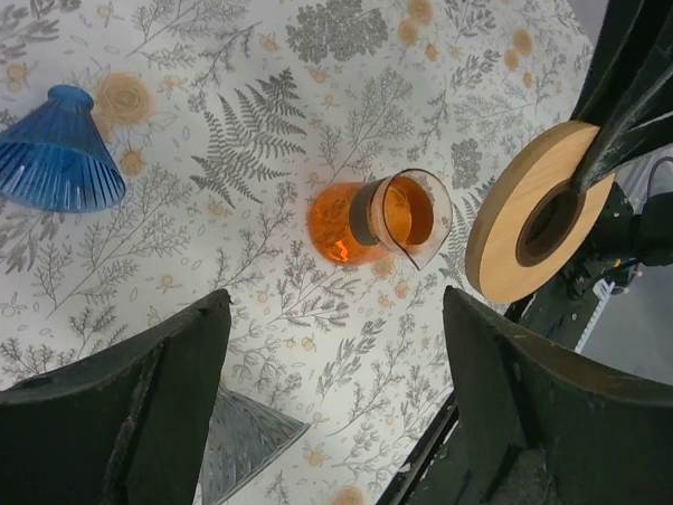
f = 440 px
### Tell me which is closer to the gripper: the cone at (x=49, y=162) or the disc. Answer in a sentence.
Given the cone at (x=49, y=162) and the disc, the closer one to the gripper is the disc.

